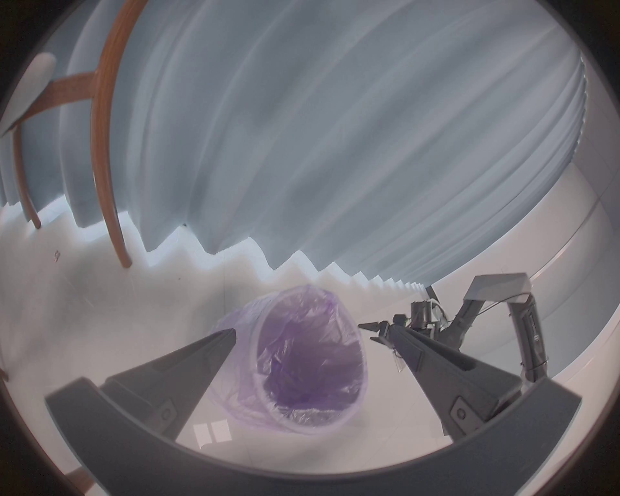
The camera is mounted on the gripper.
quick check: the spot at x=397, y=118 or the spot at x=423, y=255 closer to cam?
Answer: Going with the spot at x=397, y=118.
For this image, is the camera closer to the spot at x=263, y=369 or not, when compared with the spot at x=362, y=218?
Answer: Yes.
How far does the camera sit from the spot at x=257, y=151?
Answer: It's 25.1 centimetres away.
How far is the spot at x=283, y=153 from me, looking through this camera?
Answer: Maybe 30.5 centimetres.
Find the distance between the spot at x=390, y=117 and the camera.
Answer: Depth: 28.0 centimetres.
